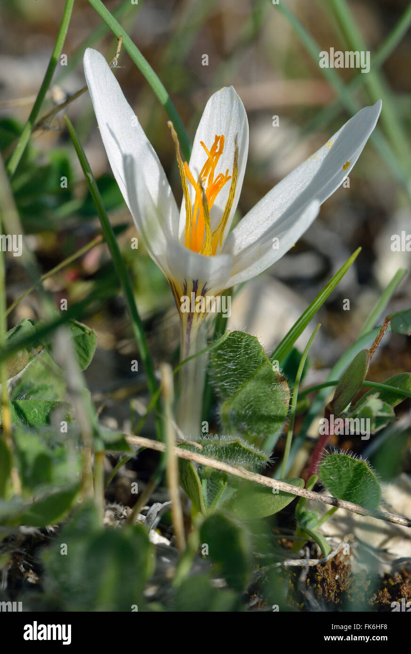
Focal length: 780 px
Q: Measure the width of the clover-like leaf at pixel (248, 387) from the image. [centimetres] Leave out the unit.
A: 1.0
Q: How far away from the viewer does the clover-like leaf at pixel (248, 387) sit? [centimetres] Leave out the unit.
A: 12.0
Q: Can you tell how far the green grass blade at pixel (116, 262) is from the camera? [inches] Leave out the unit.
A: 4.5
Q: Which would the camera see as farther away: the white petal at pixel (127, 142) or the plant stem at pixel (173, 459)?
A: white petal
